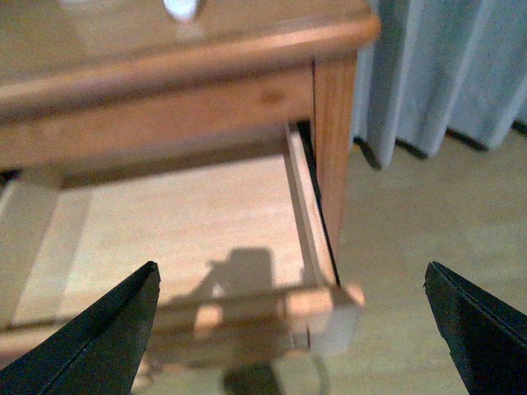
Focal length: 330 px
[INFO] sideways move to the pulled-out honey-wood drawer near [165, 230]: left 132 mm
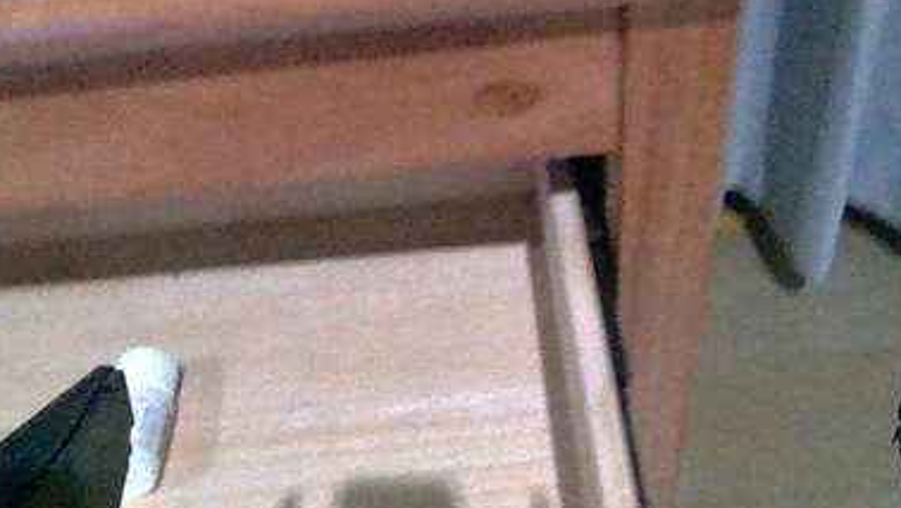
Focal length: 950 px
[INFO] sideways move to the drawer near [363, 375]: left 40 mm
